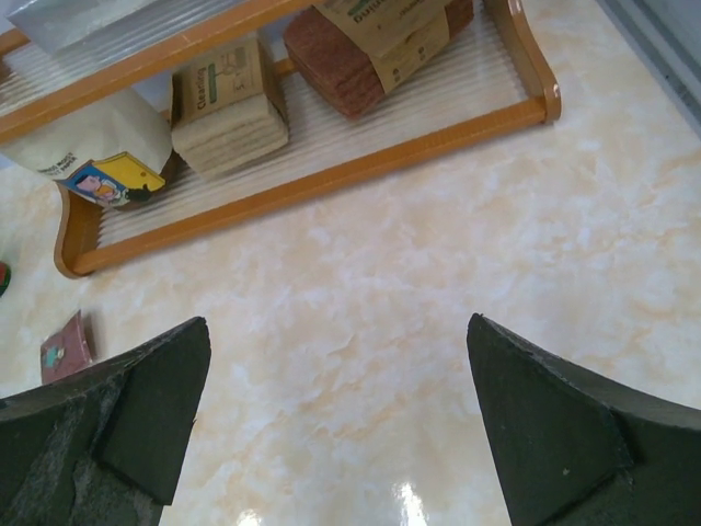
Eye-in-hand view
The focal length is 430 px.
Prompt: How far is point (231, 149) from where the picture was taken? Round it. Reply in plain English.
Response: As far as I can tell, point (231, 149) is 41 centimetres from the camera.

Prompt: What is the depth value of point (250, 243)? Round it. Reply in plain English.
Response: Relative to the camera, point (250, 243) sits at a depth of 41 centimetres.

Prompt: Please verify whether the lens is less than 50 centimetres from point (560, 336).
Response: Yes

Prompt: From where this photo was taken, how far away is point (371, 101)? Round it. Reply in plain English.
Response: Point (371, 101) lies at roughly 39 centimetres from the camera.

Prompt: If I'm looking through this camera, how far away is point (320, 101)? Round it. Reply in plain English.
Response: Looking through the camera, point (320, 101) is about 43 centimetres away.

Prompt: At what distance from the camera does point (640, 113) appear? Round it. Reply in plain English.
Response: The distance from the camera to point (640, 113) is 33 centimetres.

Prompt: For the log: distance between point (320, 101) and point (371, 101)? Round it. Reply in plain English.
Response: Between point (320, 101) and point (371, 101), the distance is 7 centimetres.

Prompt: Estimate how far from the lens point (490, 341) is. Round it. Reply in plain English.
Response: The distance between the camera and point (490, 341) comes out to 13 centimetres.

